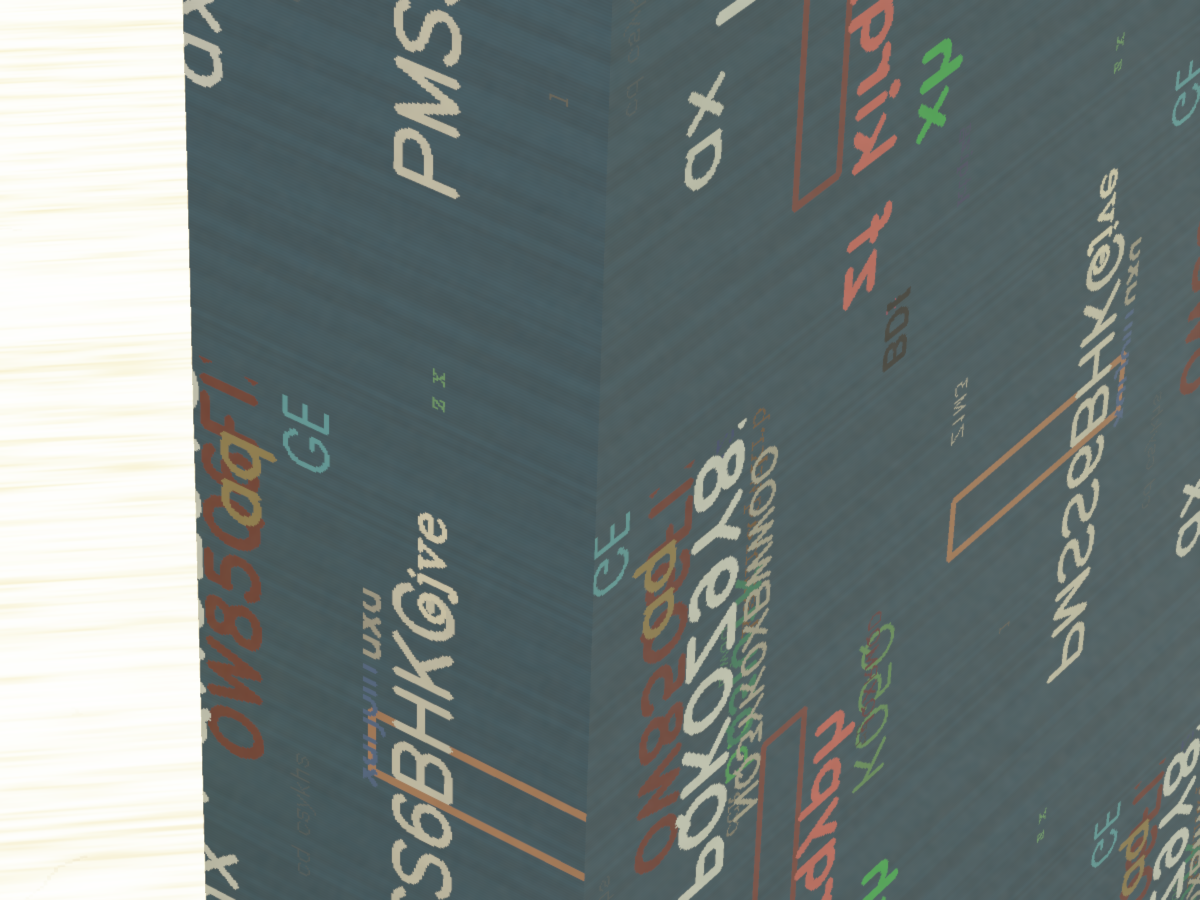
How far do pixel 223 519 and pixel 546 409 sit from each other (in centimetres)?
5.2

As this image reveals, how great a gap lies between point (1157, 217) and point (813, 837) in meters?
0.081

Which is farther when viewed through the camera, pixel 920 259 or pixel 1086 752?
pixel 1086 752

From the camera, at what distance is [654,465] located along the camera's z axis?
0.503 m

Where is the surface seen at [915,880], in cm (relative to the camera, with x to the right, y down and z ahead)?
(3.7, 5.0, 59.5)

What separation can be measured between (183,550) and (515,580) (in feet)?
1.153

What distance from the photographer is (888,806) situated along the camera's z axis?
581 mm

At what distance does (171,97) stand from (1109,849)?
0.375m

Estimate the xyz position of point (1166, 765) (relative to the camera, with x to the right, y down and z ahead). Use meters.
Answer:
(0.072, 0.040, 0.648)

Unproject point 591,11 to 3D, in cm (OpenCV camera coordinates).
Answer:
(-0.1, -4.0, 46.5)

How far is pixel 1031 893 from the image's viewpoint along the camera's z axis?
2.055ft

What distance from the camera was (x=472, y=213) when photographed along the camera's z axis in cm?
48.7

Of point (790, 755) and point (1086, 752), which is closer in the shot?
point (790, 755)

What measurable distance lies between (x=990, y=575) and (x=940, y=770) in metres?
0.025

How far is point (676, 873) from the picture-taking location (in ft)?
1.777

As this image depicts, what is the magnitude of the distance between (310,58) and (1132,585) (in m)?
0.165

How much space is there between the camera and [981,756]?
1.961 feet

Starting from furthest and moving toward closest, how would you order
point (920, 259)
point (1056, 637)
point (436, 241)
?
point (1056, 637), point (920, 259), point (436, 241)

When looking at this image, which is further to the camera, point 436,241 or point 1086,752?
point 1086,752

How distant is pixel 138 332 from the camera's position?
2.971 ft

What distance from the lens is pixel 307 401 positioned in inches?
20.27

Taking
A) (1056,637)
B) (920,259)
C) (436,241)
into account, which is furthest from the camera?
(1056,637)

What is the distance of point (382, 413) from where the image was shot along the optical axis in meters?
0.509
